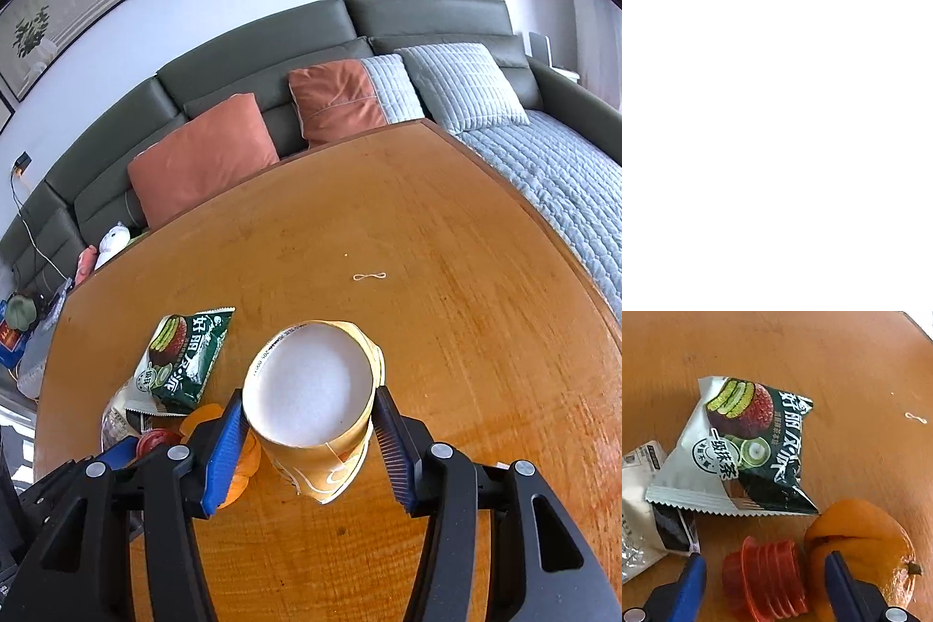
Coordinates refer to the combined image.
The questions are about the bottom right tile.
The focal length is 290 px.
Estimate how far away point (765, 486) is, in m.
0.144
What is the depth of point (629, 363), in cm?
20.4
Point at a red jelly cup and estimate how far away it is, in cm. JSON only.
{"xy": [762, 583], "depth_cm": 11.7}
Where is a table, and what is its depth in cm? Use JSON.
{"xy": [812, 353], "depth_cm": 25.8}
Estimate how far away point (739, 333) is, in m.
0.250
